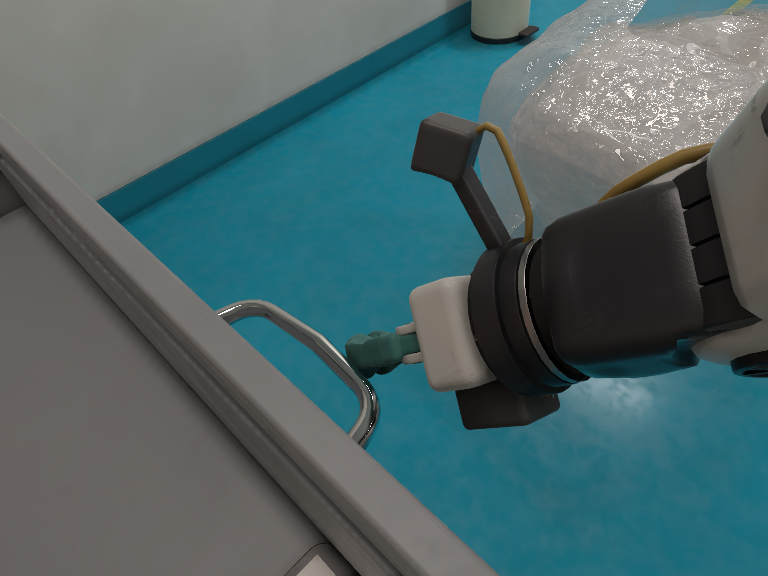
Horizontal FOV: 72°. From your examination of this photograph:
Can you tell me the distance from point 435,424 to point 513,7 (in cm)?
180.4

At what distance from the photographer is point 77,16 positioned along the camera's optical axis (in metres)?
1.335

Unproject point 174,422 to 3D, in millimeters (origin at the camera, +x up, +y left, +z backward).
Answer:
(-86, 134, -340)

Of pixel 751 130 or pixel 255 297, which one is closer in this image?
pixel 751 130

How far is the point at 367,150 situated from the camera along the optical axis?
181.5 cm

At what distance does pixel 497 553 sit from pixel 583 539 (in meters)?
0.154

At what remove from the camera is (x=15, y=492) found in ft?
1.044

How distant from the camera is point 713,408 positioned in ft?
3.538

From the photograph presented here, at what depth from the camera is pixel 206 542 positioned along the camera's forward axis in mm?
288

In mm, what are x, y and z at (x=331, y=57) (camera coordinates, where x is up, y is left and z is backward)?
(854, 194, -1963)

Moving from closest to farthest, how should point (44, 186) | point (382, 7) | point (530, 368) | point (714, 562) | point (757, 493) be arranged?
point (530, 368), point (44, 186), point (714, 562), point (757, 493), point (382, 7)

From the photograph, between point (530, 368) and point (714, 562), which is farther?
point (714, 562)

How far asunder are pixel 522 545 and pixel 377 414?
0.817 meters

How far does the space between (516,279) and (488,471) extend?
915 mm

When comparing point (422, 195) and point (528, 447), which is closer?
point (528, 447)

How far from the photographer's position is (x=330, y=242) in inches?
59.87

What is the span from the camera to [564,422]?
1.088 m

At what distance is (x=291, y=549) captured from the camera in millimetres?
282

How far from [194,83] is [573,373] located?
66.94 inches

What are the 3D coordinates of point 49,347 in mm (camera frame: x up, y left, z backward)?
(-44, 248, -392)

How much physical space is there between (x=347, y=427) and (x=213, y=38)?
1.241 m

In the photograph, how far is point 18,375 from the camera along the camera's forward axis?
37.8cm

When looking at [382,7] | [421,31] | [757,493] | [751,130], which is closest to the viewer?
[751,130]
